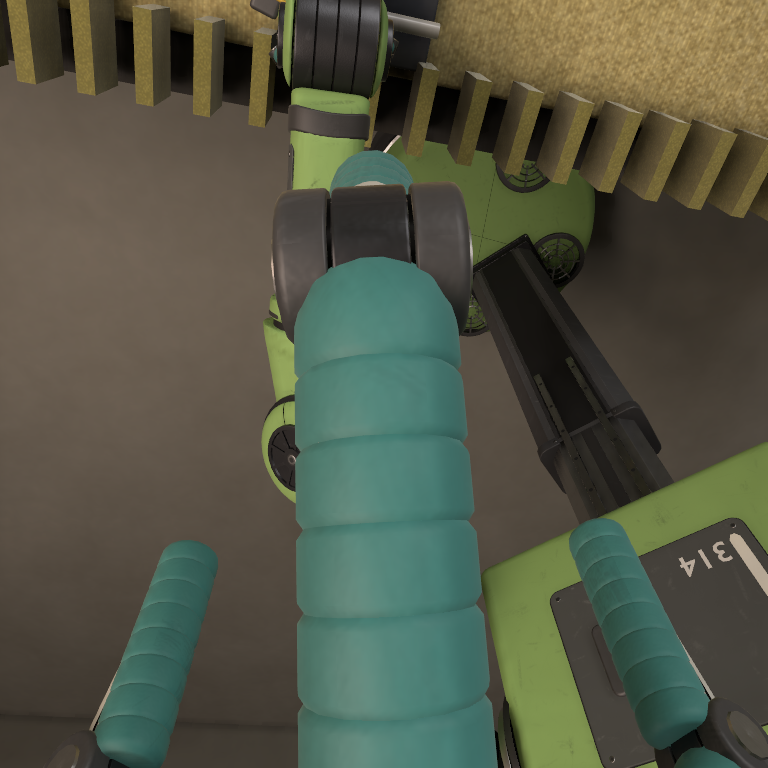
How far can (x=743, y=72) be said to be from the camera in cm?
64.0

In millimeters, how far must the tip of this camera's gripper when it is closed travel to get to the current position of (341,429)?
91

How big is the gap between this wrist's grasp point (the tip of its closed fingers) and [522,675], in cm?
39.3

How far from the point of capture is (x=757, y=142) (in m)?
0.633

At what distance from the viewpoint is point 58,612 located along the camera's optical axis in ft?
7.799

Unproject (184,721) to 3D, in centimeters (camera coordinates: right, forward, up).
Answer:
(-97.6, 289.4, -165.0)

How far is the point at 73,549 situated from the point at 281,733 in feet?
4.921

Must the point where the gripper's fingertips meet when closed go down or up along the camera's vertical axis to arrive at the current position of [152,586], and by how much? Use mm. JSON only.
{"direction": "down", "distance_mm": 30}

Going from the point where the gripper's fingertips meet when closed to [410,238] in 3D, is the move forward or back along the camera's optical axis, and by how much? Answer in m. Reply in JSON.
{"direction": "back", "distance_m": 0.084}

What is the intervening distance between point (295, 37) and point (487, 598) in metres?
0.451

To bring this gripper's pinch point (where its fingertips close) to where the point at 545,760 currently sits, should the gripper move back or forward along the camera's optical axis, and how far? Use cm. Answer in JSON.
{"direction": "forward", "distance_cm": 26.8}

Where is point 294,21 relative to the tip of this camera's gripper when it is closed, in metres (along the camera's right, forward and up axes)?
(-0.058, 0.247, 0.248)

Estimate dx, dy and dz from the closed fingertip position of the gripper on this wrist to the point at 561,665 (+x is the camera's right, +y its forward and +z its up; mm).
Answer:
(131, 306, -193)

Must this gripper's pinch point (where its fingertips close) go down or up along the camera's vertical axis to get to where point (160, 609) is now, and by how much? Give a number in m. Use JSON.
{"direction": "down", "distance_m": 0.033}

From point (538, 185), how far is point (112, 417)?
1421 mm

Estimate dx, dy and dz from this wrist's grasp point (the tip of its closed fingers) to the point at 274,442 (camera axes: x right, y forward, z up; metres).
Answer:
(-0.082, 0.305, -0.028)

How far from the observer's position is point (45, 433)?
1.875 metres

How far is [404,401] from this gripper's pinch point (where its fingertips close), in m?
0.091

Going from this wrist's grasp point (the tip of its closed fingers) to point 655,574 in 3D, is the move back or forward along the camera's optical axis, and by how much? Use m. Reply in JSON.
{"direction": "forward", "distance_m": 0.311}

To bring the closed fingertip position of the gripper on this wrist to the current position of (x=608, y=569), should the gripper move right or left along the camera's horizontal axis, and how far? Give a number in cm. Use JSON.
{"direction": "right", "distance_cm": 4.9}
